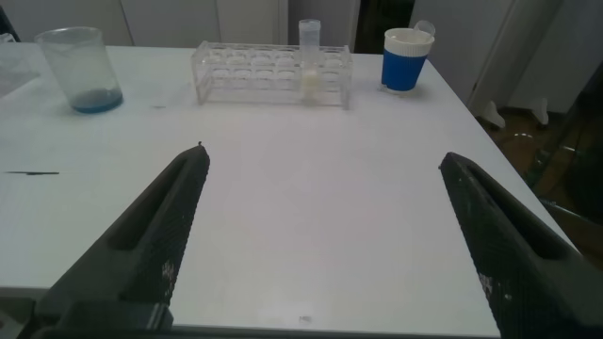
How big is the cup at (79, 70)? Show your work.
Actual size ≈ 12.1 cm
Edges: (65, 28), (93, 112)
Size in the image = √((93 - 65)² + (112 - 28)²) = 89 px
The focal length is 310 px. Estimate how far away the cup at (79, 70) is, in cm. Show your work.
Depth = focal length · actual size / size in the image = 310 · 12.1 / 89 = 42.1 cm
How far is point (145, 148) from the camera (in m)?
0.396
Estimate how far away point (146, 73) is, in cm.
56.5
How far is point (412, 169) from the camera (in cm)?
37.5
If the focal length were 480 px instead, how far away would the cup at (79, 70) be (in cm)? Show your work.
Depth = focal length · actual size / size in the image = 480 · 12.1 / 89 = 65.3 cm
